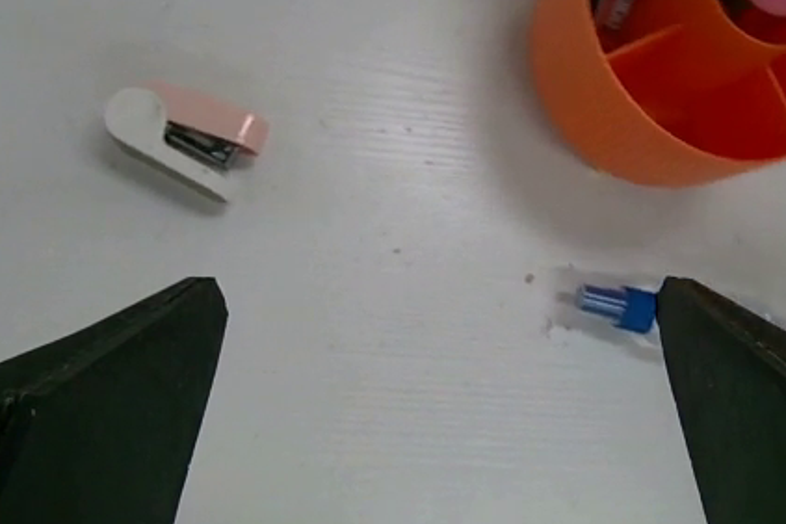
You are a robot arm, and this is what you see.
the orange container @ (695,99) offset from gripper (L/R): right 11.7 centimetres
jaw tip to the white-pink stapler distance: 21.8 centimetres
measured depth of the orange container: 35.3 centimetres
